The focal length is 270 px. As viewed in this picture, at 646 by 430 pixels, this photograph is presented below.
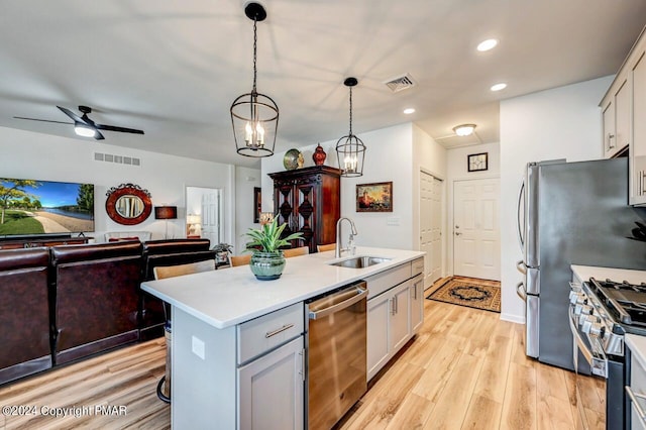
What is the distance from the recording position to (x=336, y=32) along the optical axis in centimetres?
210

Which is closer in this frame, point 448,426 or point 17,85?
point 448,426

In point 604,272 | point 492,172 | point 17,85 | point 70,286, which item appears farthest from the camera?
point 492,172

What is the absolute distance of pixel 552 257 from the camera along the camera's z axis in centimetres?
225

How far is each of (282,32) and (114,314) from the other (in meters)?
2.91

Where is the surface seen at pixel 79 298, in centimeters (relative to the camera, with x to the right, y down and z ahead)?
(-213, 73, 237)

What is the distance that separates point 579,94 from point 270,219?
451 cm

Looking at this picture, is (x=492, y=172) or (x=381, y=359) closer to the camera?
(x=381, y=359)

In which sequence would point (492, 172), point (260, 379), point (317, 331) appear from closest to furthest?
point (260, 379) < point (317, 331) < point (492, 172)

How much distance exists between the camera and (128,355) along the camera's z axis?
2518 mm

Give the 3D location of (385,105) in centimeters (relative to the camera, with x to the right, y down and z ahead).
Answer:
(80, -141, 349)

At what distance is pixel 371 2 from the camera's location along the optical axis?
70.9 inches

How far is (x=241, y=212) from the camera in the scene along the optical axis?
7781 mm

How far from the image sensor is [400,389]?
2051 millimetres

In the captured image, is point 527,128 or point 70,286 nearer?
point 70,286

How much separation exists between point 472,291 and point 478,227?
1.42 m

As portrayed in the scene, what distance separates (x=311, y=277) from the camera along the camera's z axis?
1.87 meters

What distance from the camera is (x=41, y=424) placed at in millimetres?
1719

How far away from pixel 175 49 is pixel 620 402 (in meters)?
3.45

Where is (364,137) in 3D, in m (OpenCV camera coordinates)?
(0.72, -1.32, 4.64)

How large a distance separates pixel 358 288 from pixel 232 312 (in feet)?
3.02

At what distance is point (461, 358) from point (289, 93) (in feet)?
10.7

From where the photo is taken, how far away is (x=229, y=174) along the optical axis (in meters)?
7.54
